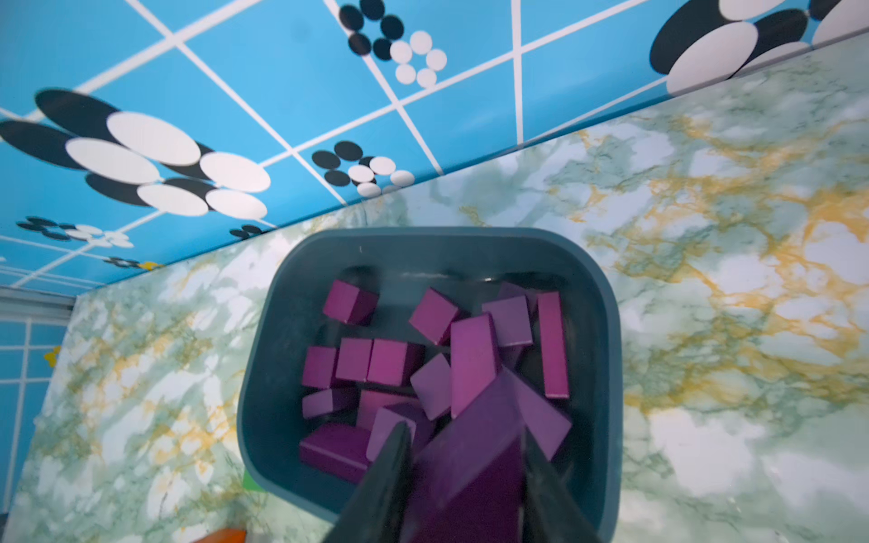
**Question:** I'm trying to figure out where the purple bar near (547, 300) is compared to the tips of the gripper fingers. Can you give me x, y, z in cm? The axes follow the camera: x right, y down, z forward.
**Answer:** (6.1, -3.0, 9.9)

